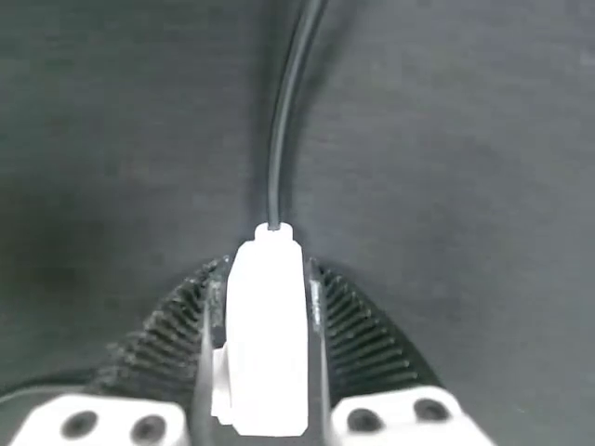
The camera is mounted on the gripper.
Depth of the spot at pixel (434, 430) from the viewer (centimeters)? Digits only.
7.6

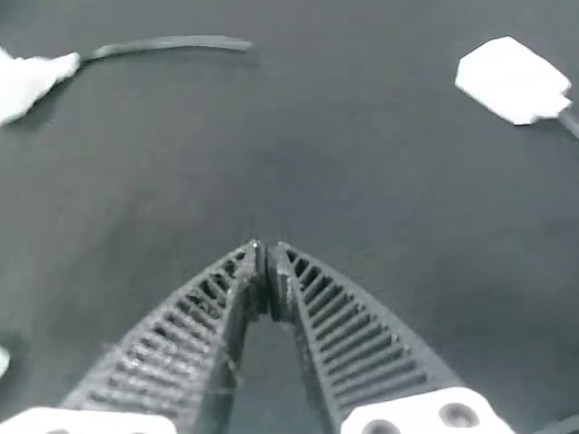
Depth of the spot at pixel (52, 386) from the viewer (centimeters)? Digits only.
21.7

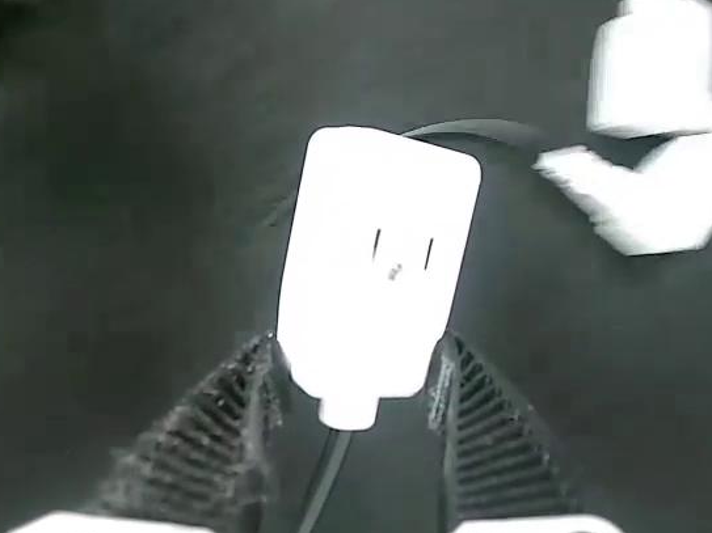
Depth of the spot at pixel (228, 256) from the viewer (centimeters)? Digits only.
23.0

